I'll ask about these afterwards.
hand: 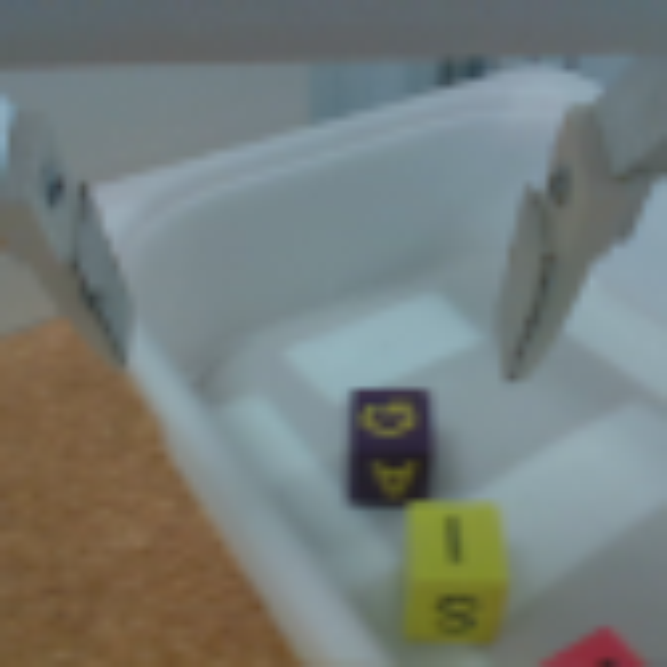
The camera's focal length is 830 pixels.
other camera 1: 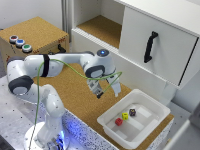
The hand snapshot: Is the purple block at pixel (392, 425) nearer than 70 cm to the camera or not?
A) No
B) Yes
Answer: B) Yes
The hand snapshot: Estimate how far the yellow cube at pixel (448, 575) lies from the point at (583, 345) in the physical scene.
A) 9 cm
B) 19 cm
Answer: B) 19 cm
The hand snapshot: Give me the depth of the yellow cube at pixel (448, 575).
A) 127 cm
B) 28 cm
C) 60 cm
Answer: B) 28 cm
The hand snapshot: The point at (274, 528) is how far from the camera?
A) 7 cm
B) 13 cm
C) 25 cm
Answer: C) 25 cm
